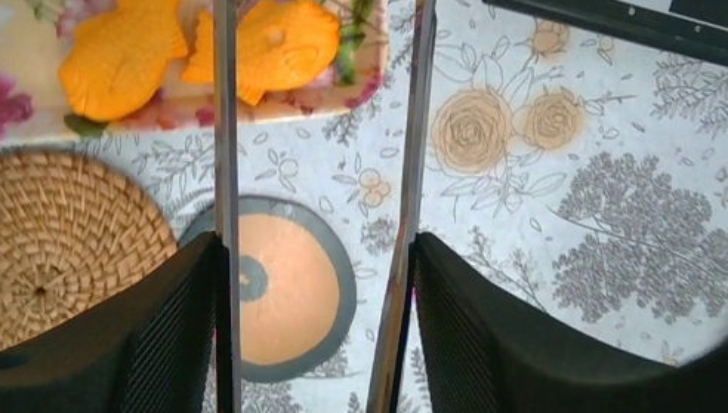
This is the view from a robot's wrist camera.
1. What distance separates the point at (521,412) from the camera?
approximately 6.7 cm
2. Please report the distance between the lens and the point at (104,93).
approximately 22.2 cm
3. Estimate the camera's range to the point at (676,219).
approximately 33.8 cm
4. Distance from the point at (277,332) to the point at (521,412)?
approximately 23.6 cm
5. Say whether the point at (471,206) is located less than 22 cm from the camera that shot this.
no
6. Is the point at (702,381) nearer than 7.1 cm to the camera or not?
yes
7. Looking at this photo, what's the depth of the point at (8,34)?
approximately 22.3 cm
